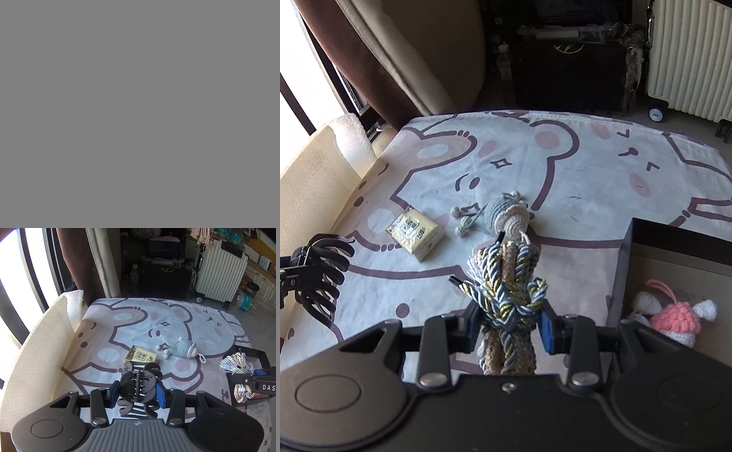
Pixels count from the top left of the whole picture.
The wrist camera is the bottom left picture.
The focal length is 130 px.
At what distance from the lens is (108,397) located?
0.10 metres

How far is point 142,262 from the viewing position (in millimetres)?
682

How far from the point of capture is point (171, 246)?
1.954 ft

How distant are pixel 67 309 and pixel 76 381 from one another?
226 mm

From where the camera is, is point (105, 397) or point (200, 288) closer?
point (105, 397)

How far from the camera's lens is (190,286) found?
28.77 inches

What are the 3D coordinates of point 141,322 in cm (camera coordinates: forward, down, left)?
(43.7, -10.8, -1.4)

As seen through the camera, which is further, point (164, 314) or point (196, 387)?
point (164, 314)

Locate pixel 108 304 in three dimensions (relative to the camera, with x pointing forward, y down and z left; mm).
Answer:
(490, -203, 118)

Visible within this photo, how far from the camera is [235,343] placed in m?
0.40

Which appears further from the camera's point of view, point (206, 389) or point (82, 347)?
point (82, 347)

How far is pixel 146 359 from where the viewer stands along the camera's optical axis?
0.32 m

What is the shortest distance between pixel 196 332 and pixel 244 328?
2.317 ft

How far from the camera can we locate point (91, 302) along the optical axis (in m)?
0.53

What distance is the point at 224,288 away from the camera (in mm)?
704

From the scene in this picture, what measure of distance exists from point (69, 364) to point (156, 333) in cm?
28.8

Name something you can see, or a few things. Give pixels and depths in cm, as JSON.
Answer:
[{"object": "white ribbed suitcase", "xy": [222, 274], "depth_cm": 62.2}, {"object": "cartoon-bear sheet", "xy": [172, 324], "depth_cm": 43.7}]
